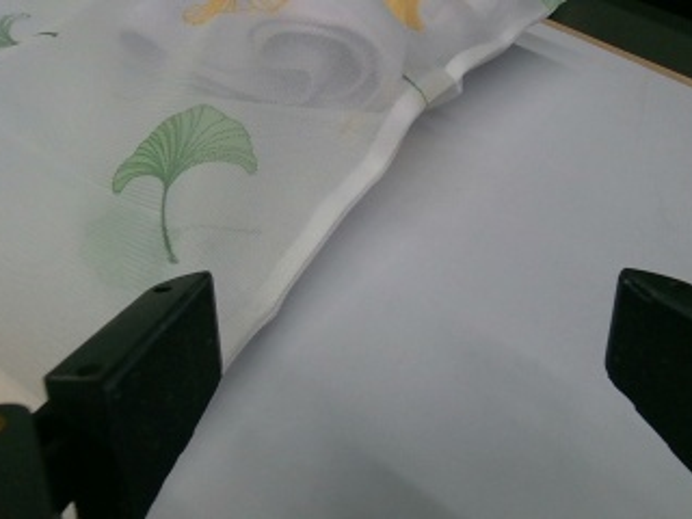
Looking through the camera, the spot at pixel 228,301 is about 160mm away.
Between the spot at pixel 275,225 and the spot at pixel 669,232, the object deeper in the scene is the spot at pixel 669,232.
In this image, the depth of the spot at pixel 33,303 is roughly 153mm.
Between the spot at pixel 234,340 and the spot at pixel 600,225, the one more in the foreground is the spot at pixel 234,340.
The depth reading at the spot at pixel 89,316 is 153mm.
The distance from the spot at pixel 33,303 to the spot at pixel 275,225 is 80mm.
